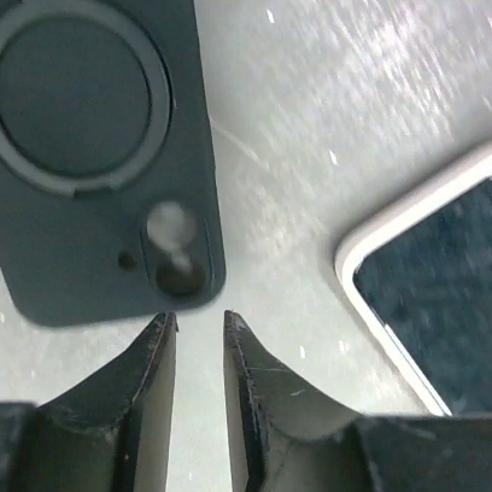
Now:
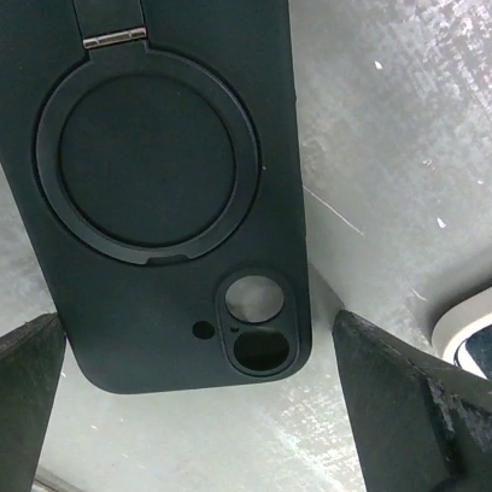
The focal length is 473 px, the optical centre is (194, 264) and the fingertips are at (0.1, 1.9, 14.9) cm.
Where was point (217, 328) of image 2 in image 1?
[140, 258]
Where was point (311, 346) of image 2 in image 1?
[225, 275]
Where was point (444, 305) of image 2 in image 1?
[342, 231]
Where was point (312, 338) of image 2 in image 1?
[226, 267]
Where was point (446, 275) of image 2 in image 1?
[342, 205]
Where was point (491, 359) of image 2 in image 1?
[383, 280]
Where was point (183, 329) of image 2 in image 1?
[109, 260]
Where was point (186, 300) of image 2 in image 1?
[110, 231]
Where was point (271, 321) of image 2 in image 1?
[188, 250]
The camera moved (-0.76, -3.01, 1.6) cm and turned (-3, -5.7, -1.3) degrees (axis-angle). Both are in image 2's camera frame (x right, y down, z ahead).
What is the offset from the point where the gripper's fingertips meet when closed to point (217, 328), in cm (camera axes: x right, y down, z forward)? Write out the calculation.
In image 1: (140, 258)
Lens distortion: small
Corrected for the turn = (140, 258) rotated by (3, 5.7, 1.3) degrees = (188, 233)
Parallax in y = 233 - 328 = -95 px
Pixels from centre = 233 - 264 = -31 px
Depth = (focal length * move down - pixels from centre * move ahead) / parallax = (473 * (-3.01) - (-31) * 1.6) / (-95) = (-1423.73 - (-49.6)) / (-95) = -1374.13 / (-95) = 14.5 cm
Right of the camera = (x - centre x) * depth / focal length = (217 - 194) * 14.5 / 473 = 0.7 cm
Down from the camera = (y - centre y) * depth / focal length = (328 - 264) * 14.5 / 473 = 2.0 cm
Offset = (right, down, depth) - fingertips = (0.7, 2.0, 14.5) - (0.1, 1.9, 14.9) = (0.6, 0.1, -0.4) cm
If I closed now, would that point be between the fingertips? yes
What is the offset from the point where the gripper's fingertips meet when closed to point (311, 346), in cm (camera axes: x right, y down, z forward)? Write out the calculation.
In image 1: (225, 275)
Lens distortion: small
Corrected for the turn = (225, 275) rotated by (3, 5.7, 1.3) degrees = (273, 251)
Parallax in y = 251 - 346 = -95 px
Pixels from centre = 251 - 264 = -13 px
Depth = (focal length * move down - pixels from centre * move ahead) / parallax = (473 * (-3.01) - (-13) * 1.6) / (-95) = (-1423.73 - (-20.8)) / (-95) = -1402.93 / (-95) = 14.8 cm
Right of the camera = (x - centre x) * depth / focal length = (311 - 194) * 14.8 / 473 = 3.7 cm
Down from the camera = (y - centre y) * depth / focal length = (346 - 264) * 14.8 / 473 = 2.6 cm
Offset = (right, down, depth) - fingertips = (3.7, 2.6, 14.8) - (0.1, 1.9, 14.9) = (3.6, 0.7, -0.1) cm
If I closed now, would that point be between the fingertips? maybe
